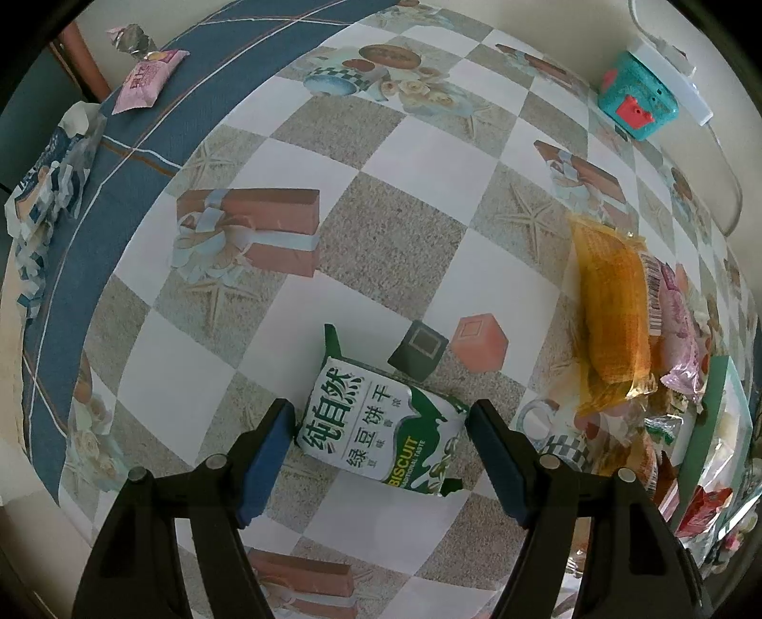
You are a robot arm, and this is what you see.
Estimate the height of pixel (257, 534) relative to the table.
Approximately 0 mm
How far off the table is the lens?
Approximately 134 mm
